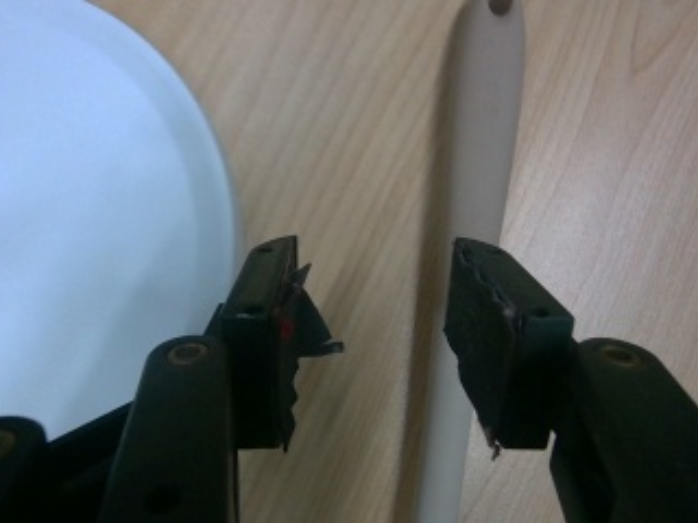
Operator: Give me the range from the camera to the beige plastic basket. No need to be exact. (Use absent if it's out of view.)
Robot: absent
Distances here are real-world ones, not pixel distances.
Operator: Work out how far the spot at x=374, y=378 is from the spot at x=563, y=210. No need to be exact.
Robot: approx. 0.09 metres
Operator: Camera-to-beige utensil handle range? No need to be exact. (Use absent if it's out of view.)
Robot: approx. 0.15 metres
